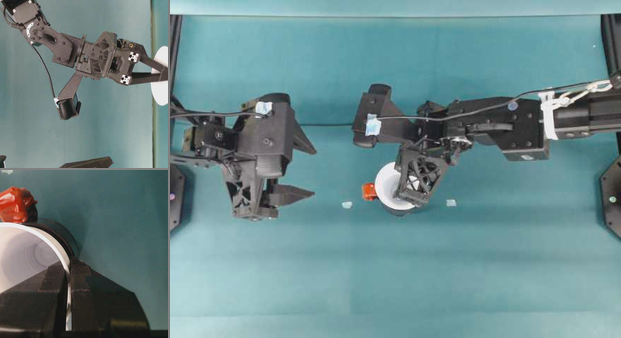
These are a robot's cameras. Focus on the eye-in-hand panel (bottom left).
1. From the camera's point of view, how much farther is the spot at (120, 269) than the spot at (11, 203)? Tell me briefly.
Around 0.079 meters, I think.
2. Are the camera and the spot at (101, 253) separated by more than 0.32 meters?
no
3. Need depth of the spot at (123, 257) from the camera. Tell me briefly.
Roughly 0.232 meters from the viewpoint.
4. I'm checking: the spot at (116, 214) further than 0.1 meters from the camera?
yes
